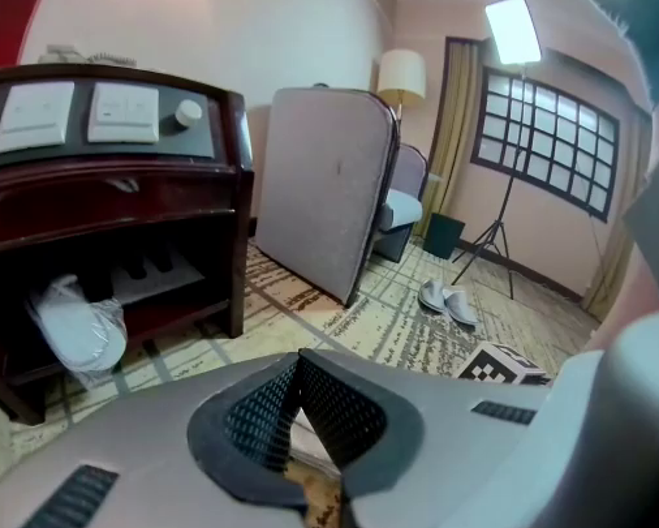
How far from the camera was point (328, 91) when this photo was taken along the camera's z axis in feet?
1.586

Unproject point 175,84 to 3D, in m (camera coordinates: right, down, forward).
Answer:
(-0.217, -0.265, 0.167)

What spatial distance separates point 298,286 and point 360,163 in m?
0.450

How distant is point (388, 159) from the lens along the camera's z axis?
18.53 inches

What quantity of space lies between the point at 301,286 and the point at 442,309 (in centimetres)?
56.9

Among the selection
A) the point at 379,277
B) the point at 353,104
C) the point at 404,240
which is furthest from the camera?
the point at 404,240

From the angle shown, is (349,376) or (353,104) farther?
(353,104)

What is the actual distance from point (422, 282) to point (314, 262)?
0.636 meters

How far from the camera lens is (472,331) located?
2.250ft

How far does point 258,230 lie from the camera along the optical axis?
828 mm

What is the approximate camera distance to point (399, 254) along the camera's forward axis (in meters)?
1.147

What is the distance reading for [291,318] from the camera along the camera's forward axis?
21.33 inches

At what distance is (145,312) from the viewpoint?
0.857 feet

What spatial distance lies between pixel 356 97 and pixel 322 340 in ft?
2.199

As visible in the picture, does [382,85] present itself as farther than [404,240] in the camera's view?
Yes

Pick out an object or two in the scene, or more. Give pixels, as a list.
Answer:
- light stand (492, 235)

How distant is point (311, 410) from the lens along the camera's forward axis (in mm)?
89

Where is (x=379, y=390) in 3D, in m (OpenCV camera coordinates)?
(0.020, 0.047, 0.067)
